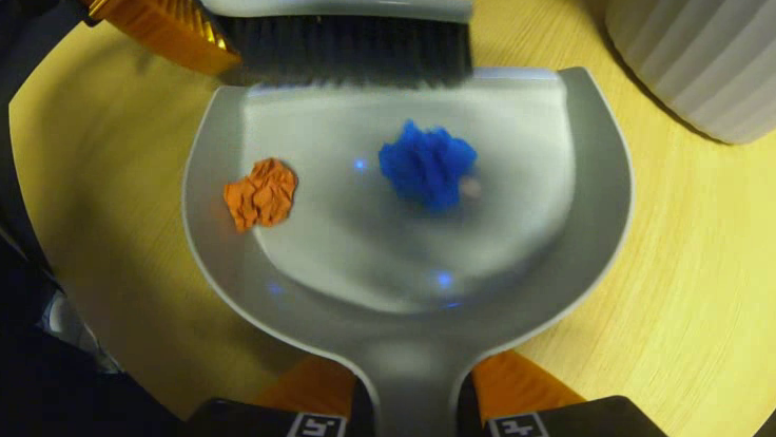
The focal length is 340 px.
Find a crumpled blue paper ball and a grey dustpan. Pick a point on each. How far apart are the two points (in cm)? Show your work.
Crumpled blue paper ball: at (427, 162), depth: about 15.5 cm
Grey dustpan: at (413, 271), depth: about 14.5 cm
Gap in the image plane: about 5.6 cm
Depth gap = 15.5 - 14.5 = 1.0 cm
Total distance = sqrt(gap in the image plane^2 + depth gap^2) = sqrt(5.6^2 + 1.0^2) = 5.7 cm
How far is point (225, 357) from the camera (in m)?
0.128
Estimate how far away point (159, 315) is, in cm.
13.5
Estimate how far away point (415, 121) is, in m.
0.169
